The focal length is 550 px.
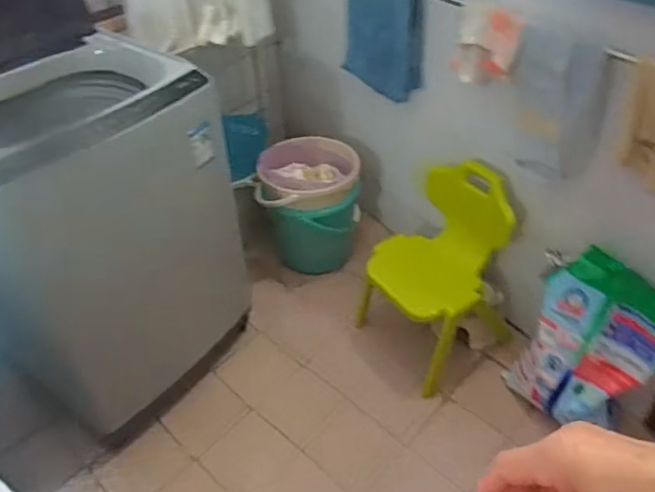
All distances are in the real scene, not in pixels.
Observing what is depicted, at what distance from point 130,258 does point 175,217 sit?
0.162 metres

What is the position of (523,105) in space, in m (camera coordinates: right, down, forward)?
(0.513, -0.368, 1.400)

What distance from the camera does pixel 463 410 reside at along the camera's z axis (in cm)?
167.8

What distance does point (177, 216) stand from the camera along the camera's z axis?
1.599m

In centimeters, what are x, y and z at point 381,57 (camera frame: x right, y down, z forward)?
(17.6, -61.4, 174.7)

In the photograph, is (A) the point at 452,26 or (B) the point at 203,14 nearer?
(A) the point at 452,26

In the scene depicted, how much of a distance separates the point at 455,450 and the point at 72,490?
992 millimetres

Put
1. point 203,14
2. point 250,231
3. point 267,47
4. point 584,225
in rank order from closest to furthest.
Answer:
point 584,225
point 203,14
point 250,231
point 267,47

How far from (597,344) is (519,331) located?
13.21 inches

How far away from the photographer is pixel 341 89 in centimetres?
222.0

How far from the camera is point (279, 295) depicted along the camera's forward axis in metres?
2.037

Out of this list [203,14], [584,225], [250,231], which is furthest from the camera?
[250,231]

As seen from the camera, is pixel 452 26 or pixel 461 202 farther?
pixel 461 202

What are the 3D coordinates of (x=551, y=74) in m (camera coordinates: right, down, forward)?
(0.538, -0.410, 1.269)

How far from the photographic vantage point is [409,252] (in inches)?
68.89

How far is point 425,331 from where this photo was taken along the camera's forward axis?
1844mm

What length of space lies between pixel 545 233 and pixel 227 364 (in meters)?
1.046

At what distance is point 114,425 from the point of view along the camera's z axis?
5.224ft

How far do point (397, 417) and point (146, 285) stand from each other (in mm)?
813

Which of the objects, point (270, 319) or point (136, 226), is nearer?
point (136, 226)

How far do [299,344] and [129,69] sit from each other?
3.250 ft

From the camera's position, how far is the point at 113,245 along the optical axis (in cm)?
155.4

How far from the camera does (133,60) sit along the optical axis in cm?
147.0
